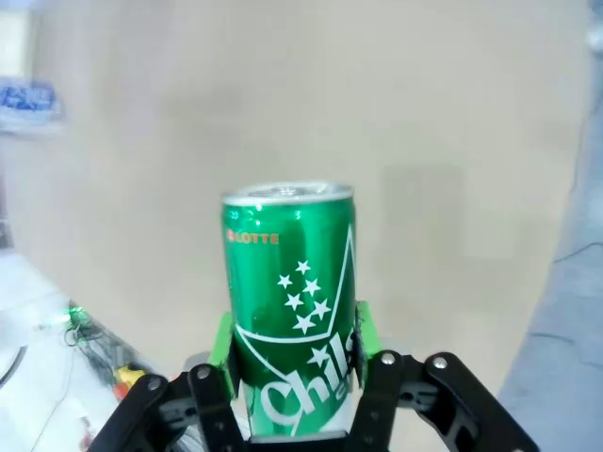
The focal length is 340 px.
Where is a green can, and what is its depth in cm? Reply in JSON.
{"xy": [287, 233], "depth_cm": 10.7}
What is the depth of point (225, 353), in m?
0.117
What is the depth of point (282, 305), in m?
0.112
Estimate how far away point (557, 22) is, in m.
0.142
